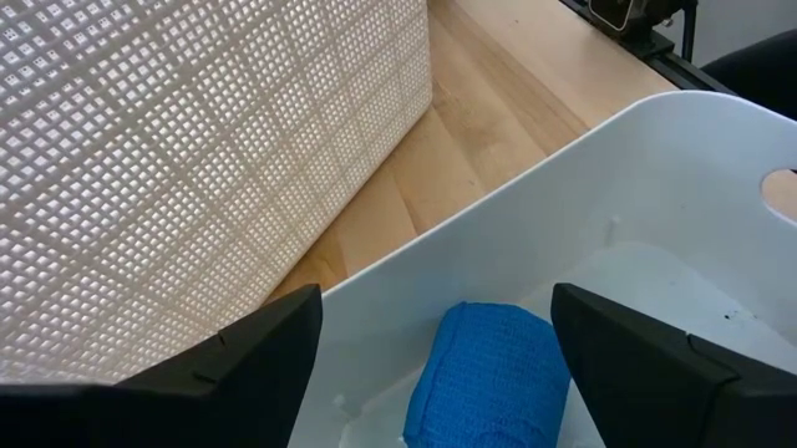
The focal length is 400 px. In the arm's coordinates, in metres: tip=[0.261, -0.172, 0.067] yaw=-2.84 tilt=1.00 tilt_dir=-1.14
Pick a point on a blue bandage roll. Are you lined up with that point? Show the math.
Blue bandage roll: pixel (485, 372)
Where the gripper would land, going straight down: (453, 350)
Gap right in the image ≈ 0.010 m
Gap up in the image ≈ -0.008 m
Image right, in the arm's axes = (cos(yaw), sin(yaw)) = (cos(-2.84), sin(-2.84)) = (-0.955, -0.297)
Image up, in the arm's axes = (-sin(yaw), cos(yaw)) = (0.297, -0.955)
Move = gap right × image right + gap up × image up = 0.010 × (-0.955, -0.297) + (-0.008) × (0.297, -0.955) = (-0.012, 0.005) m
Goal = tip + move = (0.261, -0.172) + (-0.012, 0.005) = (0.249, -0.167) m
Distance to move = √((-0.012)² + 0.005²) = 0.013 m
Lined up (within 0.02 m)? 0.013 < 0.02, so yes
